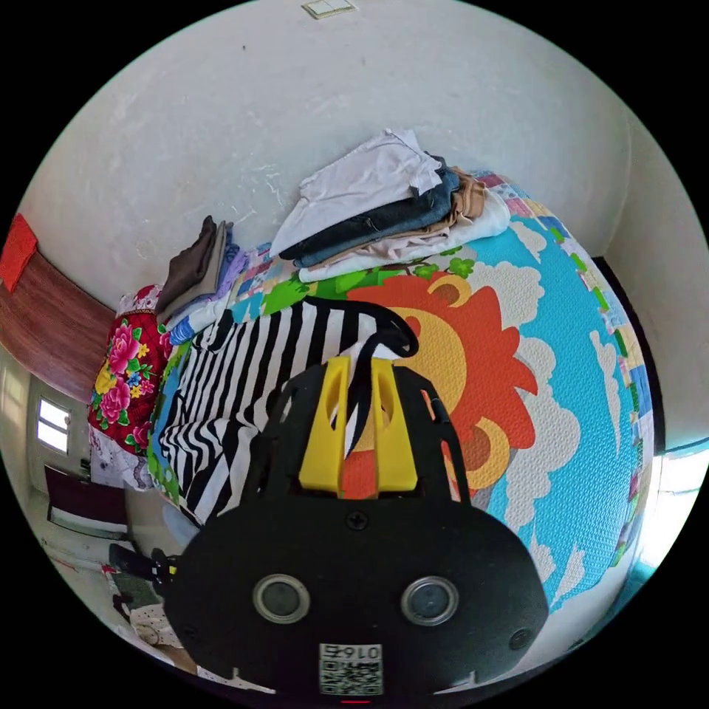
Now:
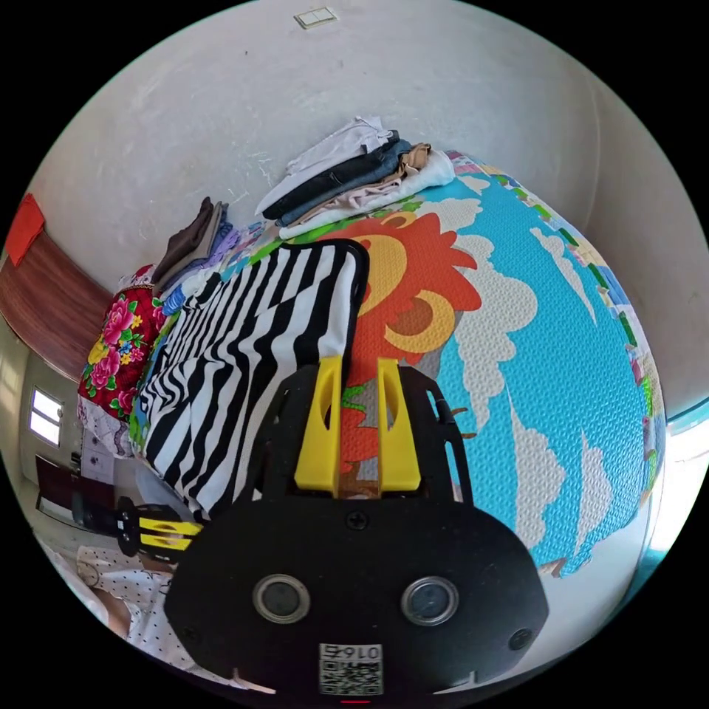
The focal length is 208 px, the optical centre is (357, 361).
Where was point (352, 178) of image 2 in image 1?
[393, 224]
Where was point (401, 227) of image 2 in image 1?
[454, 305]
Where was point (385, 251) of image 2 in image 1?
[439, 344]
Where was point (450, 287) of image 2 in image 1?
[510, 418]
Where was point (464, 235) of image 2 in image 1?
[527, 338]
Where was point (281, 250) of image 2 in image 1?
[305, 305]
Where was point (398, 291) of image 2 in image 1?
[458, 413]
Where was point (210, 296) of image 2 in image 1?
[223, 340]
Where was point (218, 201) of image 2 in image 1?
[222, 221]
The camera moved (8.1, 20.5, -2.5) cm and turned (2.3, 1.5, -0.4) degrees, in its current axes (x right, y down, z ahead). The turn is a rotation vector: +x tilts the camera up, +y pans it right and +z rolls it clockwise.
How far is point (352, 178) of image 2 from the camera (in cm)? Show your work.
Same point in image 1: (393, 224)
Lens distortion: too large to triangulate
Depth by eye ≈ 42.3 cm
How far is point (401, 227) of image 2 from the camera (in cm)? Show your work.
Same point in image 1: (454, 305)
Lens distortion: too large to triangulate
Depth by eye ≈ 39.9 cm
